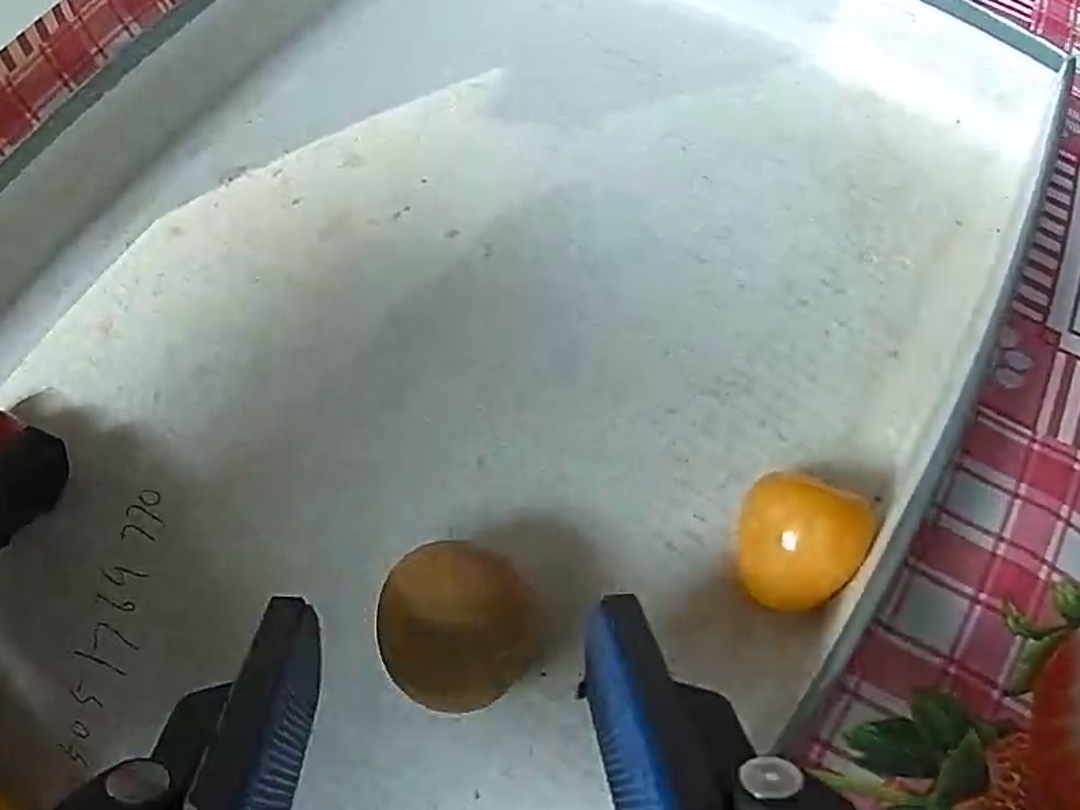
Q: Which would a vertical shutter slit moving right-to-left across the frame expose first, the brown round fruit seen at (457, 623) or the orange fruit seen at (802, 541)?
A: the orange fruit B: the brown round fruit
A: A
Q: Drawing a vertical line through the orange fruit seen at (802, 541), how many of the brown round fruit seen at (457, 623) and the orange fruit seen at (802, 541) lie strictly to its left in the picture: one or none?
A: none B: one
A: B
